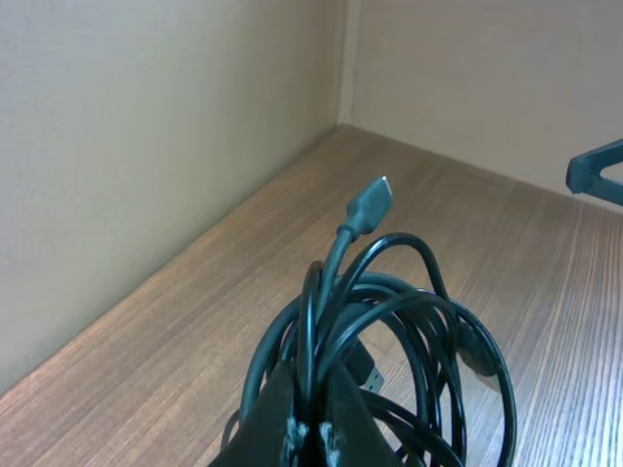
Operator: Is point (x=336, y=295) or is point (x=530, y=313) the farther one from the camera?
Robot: Point (x=530, y=313)
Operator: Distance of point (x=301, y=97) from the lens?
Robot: 789 millimeters
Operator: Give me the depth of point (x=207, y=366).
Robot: 504 millimeters
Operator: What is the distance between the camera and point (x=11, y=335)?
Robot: 467 millimeters
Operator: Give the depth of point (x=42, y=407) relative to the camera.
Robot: 462 millimeters
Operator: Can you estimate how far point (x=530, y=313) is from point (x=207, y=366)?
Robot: 432 millimeters
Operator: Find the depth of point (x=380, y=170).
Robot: 815 millimeters
